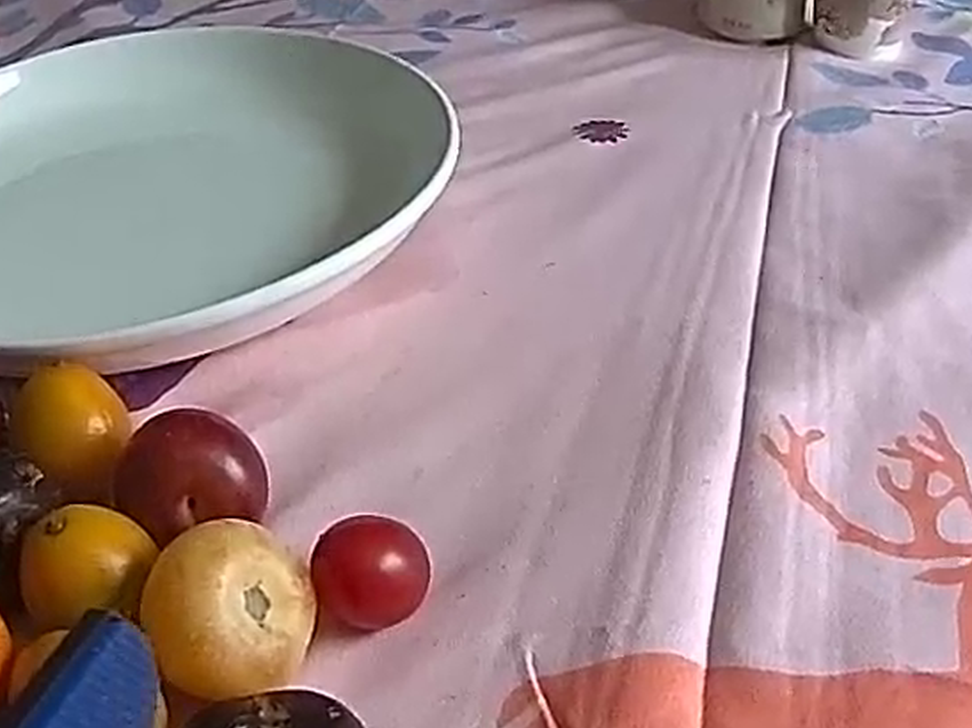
For my lab report, what is the width of the red tomato near (374, 569) in centimetres? No need to be exact. 3
I need the actual distance from the white plate near (166, 192) to the red tomato near (374, 569), not the on-screen one. Give it in centimetres. No need to be exact. 24
